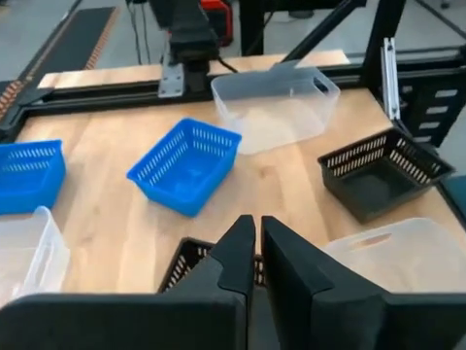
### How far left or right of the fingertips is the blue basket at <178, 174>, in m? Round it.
0.09 m left

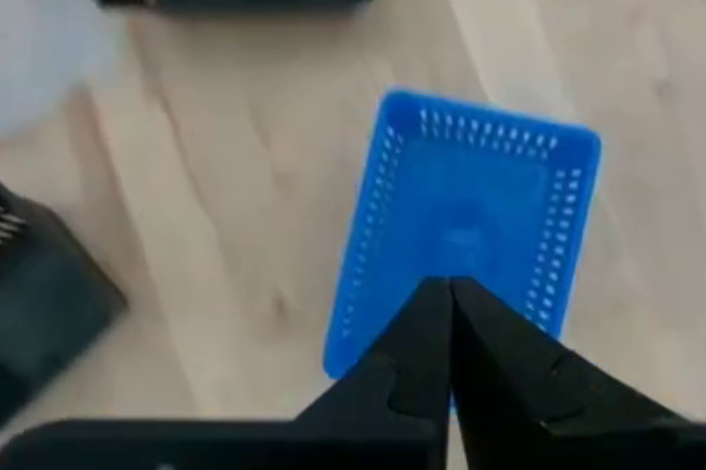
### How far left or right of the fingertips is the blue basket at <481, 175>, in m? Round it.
0.04 m right

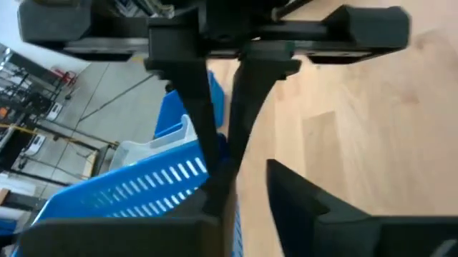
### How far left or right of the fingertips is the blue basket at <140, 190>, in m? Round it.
0.08 m left

